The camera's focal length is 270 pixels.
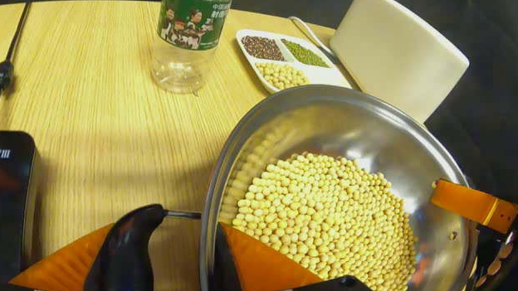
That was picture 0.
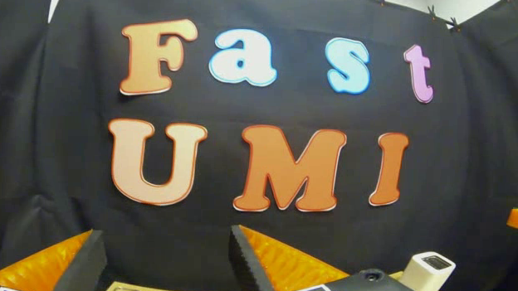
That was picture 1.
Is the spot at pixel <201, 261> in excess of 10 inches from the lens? yes
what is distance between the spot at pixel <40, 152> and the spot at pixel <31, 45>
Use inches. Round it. 16
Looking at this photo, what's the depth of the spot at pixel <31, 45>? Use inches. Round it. 21
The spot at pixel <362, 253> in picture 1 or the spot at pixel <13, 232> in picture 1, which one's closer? spot at pixel <13, 232> in picture 1
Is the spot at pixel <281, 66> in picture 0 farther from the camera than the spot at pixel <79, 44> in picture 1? no
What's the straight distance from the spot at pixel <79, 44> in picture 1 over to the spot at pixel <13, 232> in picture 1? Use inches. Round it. 28
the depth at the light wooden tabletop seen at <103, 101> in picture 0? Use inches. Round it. 7
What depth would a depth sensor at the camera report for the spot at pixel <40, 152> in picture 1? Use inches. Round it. 24
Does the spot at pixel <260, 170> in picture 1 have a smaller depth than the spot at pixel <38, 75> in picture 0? no
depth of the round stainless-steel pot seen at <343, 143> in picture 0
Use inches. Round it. 9
